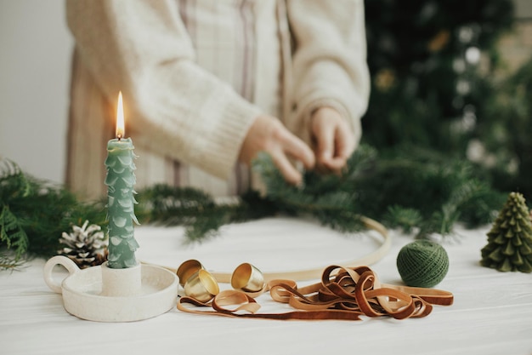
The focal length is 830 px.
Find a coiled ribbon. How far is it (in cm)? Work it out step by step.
Pixel: (328, 299)
Endpoints: (178, 304), (450, 294)
Size in pixels = √((450 − 178)² + (304 − 294)²) = 272 px
Actual size ≈ 28.5 cm
Depth = focal length × actual size / size in pixels = 830 × 28.5 / 272 = 87.0 cm
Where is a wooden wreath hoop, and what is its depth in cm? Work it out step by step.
Pixel: (319, 271)
Endpoints: (165, 267), (391, 242)
Size in pixels = √((391 − 165)² + (267 − 242)²) = 227 px
Actual size ≈ 27.2 cm
Depth = focal length × actual size / size in pixels = 830 × 27.2 / 227 = 99.5 cm
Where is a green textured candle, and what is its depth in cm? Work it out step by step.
Pixel: (121, 198)
Endpoints: (119, 96), (122, 266)
Size in pixels = √((122 − 119)² + (266 − 96)²) = 170 px
Actual size ≈ 16.8 cm
Depth = focal length × actual size / size in pixels = 830 × 16.8 / 170 = 82.0 cm
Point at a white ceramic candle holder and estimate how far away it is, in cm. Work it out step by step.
Pixel: (114, 291)
Endpoints: (46, 283), (177, 296)
Size in pixels = √((177 − 46)² + (296 − 283)²) = 132 px
Actual size ≈ 13.1 cm
Depth = focal length × actual size / size in pixels = 830 × 13.1 / 132 = 82.4 cm
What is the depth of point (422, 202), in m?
1.260
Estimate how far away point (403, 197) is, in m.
1.293
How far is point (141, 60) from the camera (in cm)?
123.3
